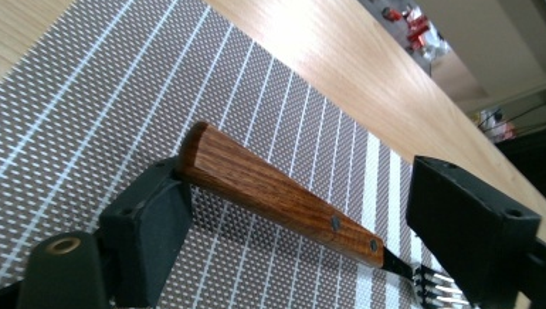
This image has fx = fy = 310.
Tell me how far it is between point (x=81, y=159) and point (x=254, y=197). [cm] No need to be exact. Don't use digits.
six centimetres
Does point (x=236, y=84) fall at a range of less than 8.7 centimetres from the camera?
no
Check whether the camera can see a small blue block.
no
